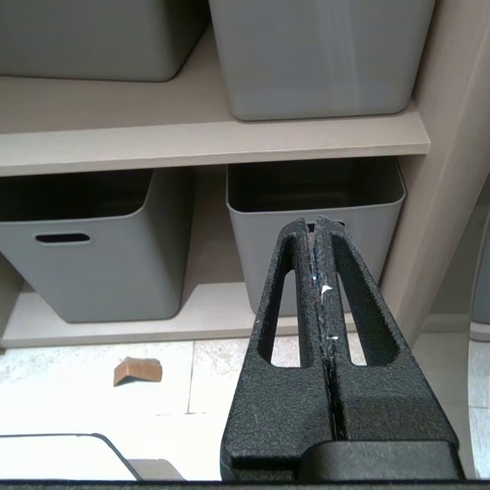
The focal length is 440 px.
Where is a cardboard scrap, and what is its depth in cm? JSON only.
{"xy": [135, 369], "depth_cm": 81.4}
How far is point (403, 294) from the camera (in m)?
0.674
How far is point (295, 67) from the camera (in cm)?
49.5
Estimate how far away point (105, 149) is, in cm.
53.8
